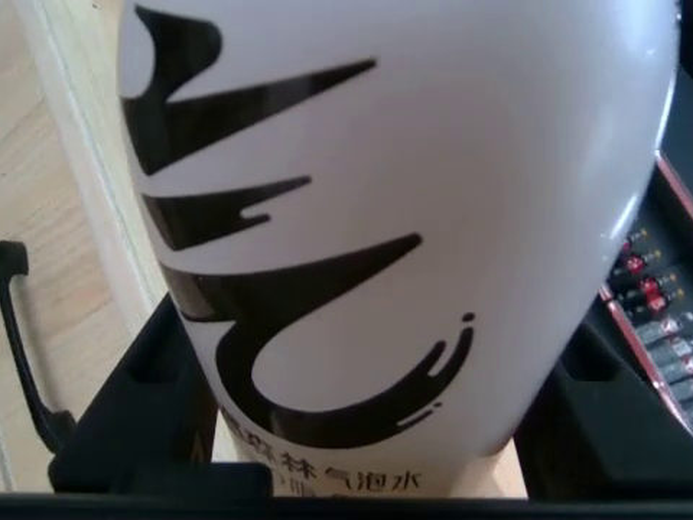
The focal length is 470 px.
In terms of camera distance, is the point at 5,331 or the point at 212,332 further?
the point at 5,331

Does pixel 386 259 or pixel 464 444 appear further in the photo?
pixel 464 444

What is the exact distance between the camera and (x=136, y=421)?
0.071m

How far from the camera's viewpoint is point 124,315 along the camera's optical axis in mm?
248

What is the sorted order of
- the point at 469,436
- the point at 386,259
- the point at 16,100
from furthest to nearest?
the point at 16,100 > the point at 469,436 > the point at 386,259

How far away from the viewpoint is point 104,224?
10.22 inches

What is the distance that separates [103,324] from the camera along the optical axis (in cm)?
25.5

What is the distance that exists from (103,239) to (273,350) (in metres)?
0.232

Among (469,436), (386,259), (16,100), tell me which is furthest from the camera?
(16,100)

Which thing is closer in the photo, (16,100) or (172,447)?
(172,447)

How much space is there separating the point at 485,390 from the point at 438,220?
3.1 centimetres

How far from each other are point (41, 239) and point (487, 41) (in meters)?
0.306

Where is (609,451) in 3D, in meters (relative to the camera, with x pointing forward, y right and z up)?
(0.069, 0.037, -0.027)

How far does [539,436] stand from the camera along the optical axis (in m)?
0.086

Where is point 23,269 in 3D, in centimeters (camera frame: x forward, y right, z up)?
(28.2, -20.1, -0.6)

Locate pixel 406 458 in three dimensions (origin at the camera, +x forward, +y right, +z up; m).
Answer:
(0.075, 0.009, -0.032)

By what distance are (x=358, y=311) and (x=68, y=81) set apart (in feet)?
1.001

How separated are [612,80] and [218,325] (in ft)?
0.184

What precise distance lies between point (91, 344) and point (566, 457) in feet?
0.838

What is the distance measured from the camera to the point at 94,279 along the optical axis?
0.258m

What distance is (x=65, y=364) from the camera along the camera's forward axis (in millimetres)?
266

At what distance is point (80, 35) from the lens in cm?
31.4

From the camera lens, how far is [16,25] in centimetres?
28.8
